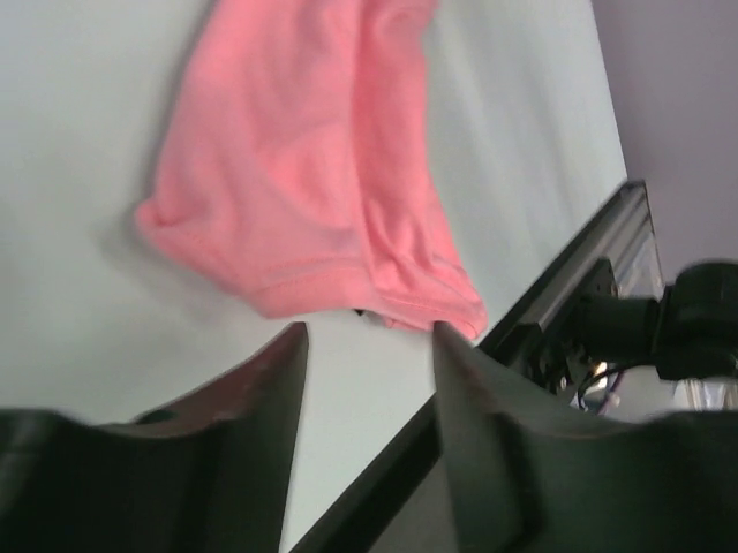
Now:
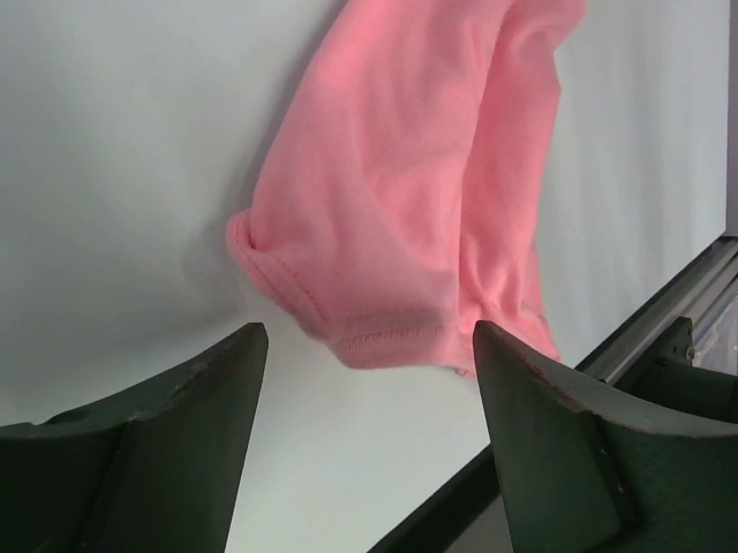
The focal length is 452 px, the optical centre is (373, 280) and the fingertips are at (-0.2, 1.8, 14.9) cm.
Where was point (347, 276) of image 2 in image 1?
[250, 236]
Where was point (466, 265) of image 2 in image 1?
[373, 227]
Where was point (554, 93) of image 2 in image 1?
[420, 63]
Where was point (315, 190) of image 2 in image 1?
[208, 168]
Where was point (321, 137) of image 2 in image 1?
[207, 123]
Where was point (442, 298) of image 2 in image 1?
[347, 249]
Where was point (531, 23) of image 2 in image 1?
[390, 7]
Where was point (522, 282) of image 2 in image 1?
[429, 235]
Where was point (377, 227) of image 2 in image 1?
[272, 193]
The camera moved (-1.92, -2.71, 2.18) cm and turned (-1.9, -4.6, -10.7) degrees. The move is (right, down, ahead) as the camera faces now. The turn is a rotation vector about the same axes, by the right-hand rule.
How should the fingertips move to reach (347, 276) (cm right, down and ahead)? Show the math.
In image 1: (250, 236)
Lens distortion: small
With the camera's turn undone = (250, 236) rotated by (1.9, 4.6, 10.7) degrees = (299, 203)
Disparity in y = 203 - 276 = -73 px
Pixels from centre = 203 - 280 = -77 px
Depth = (focal length * move down - pixels from centre * move ahead) / disparity = (452 * (-2.71) - (-77) * 2.18) / (-73) = (-1224.92 - (-167.86)) / (-73) = -1057.06 / (-73) = 14.5 cm
Right of the camera = (x - centre x) * depth / focal length = (347 - 373) * 14.5 / 452 = -0.8 cm
Down from the camera = (y - centre y) * depth / focal length = (276 - 280) * 14.5 / 452 = -0.1 cm
Offset = (right, down, depth) - fingertips = (-0.8, -0.1, 14.5) - (-0.2, 1.8, 14.9) = (-0.6, -1.9, -0.4) cm
Between the fingers? maybe
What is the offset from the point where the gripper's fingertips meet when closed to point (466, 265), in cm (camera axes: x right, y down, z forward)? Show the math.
In image 1: (373, 227)
Lens distortion: small
With the camera's turn undone = (373, 227) rotated by (1.9, 4.6, 10.7) degrees = (421, 216)
Disparity in y = 216 - 265 = -49 px
Pixels from centre = 216 - 280 = -64 px
Depth = (focal length * move down - pixels from centre * move ahead) / disparity = (452 * (-2.71) - (-64) * 2.18) / (-49) = (-1224.92 - (-139.52)) / (-49) = -1085.4 / (-49) = 22.2 cm
Right of the camera = (x - centre x) * depth / focal length = (466 - 373) * 22.2 / 452 = 4.6 cm
Down from the camera = (y - centre y) * depth / focal length = (265 - 280) * 22.2 / 452 = -0.7 cm
Offset = (right, down, depth) - fingertips = (4.6, -0.7, 22.2) - (-0.2, 1.8, 14.9) = (4.8, -2.5, 7.3) cm
Between the fingers? no
